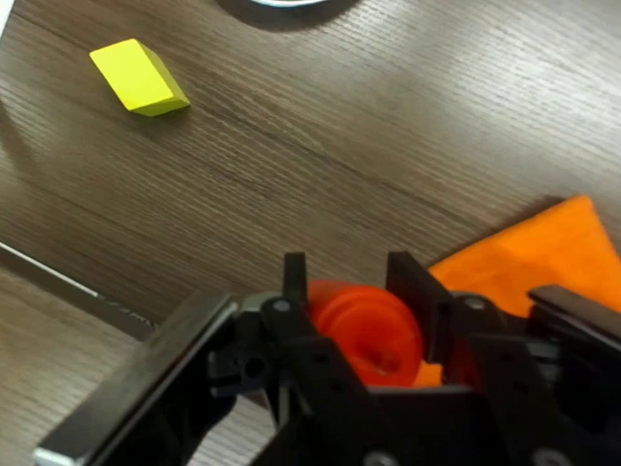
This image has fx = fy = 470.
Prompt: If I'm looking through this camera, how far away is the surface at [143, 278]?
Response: 33.2 centimetres

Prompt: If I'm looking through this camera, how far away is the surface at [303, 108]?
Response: 31.4 centimetres

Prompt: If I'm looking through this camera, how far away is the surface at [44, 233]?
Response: 32.8 centimetres

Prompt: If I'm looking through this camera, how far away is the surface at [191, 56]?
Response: 30.9 centimetres

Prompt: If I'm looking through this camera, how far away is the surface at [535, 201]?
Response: 32.0 centimetres

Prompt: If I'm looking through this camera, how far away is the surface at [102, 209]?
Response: 32.5 centimetres

